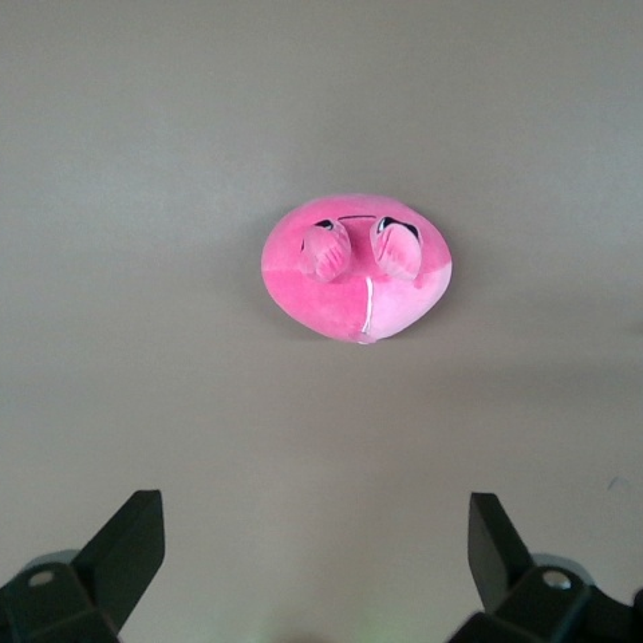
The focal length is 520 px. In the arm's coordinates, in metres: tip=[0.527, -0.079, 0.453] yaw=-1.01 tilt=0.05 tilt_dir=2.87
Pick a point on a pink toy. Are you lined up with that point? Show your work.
Pink toy: at (355, 265)
Where the gripper would land: (355, 331)
Error right in the image ≈ 0.006 m
Error up in the image ≈ 0.079 m
Image right, in the arm's axes = (cos(yaw), sin(yaw)) = (cos(-1.01), sin(-1.01)) = (0.532, -0.847)
Image up, in the arm's axes = (-sin(yaw), cos(yaw)) = (0.847, 0.532)
Move = error right × image right + error up × image up = 0.006 × (0.532, -0.847) + 0.079 × (0.847, 0.532) = (0.070, 0.037) m
Goal = tip + move = (0.527, -0.079) + (0.070, 0.037) = (0.597, -0.042) m
Length of the move = √(0.070² + 0.037²) = 0.079 m
Lined up (within 0.02 m)? 0.079 ≥ 0.02, so no
